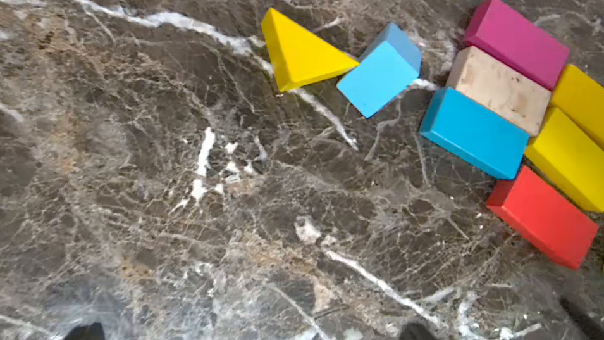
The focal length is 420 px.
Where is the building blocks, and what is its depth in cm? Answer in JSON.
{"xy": [500, 87], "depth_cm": 26.3}
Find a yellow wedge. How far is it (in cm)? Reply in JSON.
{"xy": [303, 50], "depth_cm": 23.1}
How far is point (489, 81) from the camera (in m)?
0.262
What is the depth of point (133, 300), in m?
0.232
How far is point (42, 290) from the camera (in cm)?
22.7
